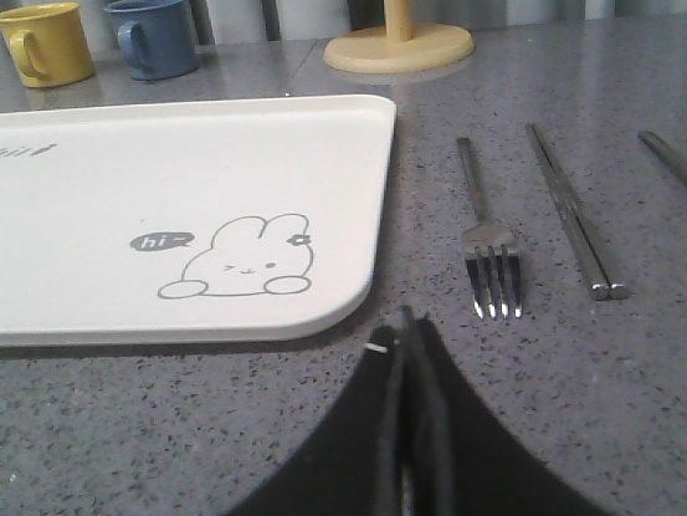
Q1. The white plate seen at (194, 220) should sit in the middle of the final image. Trimming is not allowed, only adding canvas: which side, left or right?
A1. left

Q2. Is it true that the fork seen at (490, 243) is anywhere but the right half of the image?
A2. no

Q3. Drag the white plate seen at (194, 220) horizontally toward the nearest side edge of the frame. Which of its sides is at the front, left or right?
A3. left

